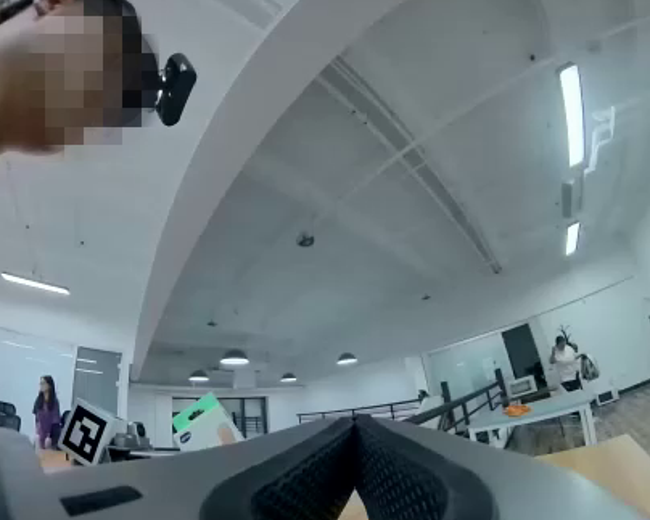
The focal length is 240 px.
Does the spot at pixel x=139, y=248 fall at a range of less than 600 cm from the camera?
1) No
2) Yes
2) Yes

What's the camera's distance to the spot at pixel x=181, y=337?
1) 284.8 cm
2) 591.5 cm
2) 591.5 cm

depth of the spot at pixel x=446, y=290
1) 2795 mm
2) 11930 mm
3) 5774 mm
3) 5774 mm

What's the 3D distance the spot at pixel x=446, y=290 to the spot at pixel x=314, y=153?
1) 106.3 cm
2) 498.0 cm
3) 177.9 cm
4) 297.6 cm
2) 498.0 cm

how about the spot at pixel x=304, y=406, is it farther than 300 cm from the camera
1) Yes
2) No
1) Yes

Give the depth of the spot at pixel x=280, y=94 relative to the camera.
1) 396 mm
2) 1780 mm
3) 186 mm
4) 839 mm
4) 839 mm

